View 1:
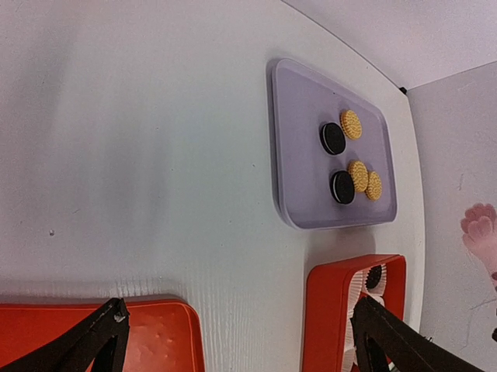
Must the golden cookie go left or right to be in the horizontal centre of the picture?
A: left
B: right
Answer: A
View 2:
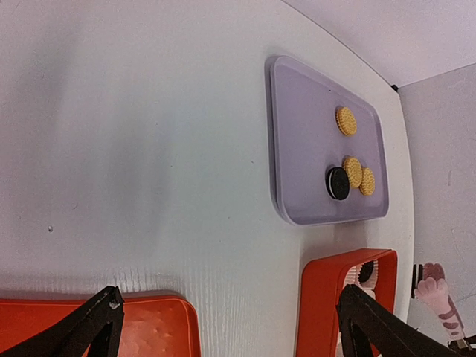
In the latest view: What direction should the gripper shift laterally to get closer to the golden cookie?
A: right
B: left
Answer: A
